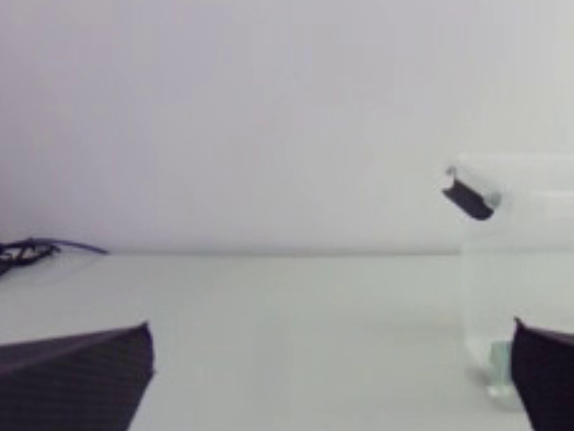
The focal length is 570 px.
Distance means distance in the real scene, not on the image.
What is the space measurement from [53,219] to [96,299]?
242 millimetres

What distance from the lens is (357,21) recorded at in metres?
0.722

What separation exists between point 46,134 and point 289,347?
0.512 meters

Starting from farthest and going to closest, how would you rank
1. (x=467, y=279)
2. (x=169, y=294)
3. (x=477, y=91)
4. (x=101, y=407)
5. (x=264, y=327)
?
(x=477, y=91), (x=169, y=294), (x=264, y=327), (x=467, y=279), (x=101, y=407)

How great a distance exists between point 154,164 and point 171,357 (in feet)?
1.167

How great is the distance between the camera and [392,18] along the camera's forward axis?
71.7cm

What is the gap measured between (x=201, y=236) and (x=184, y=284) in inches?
4.93

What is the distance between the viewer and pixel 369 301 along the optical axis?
64.0 cm

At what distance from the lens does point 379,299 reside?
64.6 cm

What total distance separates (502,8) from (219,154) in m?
0.443

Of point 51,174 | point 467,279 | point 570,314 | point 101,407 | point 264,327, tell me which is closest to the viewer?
point 101,407

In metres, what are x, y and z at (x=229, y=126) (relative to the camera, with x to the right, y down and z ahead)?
(-0.080, -0.122, 0.776)

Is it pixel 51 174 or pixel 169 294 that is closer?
pixel 169 294

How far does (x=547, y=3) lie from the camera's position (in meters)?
0.690

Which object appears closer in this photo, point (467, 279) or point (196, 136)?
point (467, 279)

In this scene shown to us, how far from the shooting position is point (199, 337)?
0.564 m

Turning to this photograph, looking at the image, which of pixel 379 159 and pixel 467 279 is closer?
pixel 467 279

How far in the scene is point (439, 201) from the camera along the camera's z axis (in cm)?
78.2

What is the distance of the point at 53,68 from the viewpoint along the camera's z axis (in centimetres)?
76.9

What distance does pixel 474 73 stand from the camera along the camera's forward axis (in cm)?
72.8

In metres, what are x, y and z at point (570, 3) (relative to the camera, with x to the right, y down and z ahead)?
(0.394, -0.297, 0.686)

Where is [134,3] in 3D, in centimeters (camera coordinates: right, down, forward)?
(-21.8, -29.3, 73.6)

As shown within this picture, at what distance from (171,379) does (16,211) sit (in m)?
0.510
